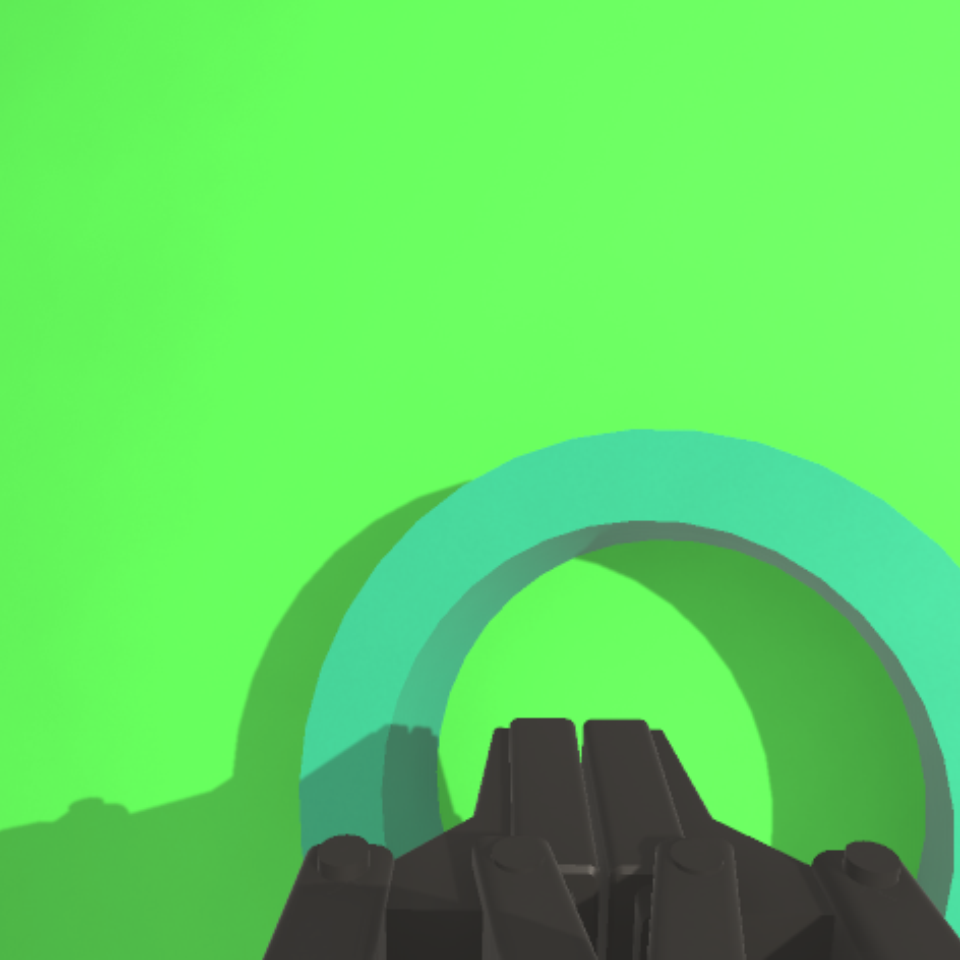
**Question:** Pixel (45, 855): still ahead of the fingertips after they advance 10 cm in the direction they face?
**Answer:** Nope.

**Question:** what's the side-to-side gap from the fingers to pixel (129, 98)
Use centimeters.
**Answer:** left: 8.9

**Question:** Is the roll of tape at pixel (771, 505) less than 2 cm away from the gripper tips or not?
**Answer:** Nope.

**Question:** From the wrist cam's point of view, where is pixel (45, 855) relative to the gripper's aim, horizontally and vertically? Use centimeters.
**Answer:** left: 9.4, down: 4.7

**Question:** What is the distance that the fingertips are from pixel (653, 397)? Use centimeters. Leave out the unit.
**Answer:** 7.4

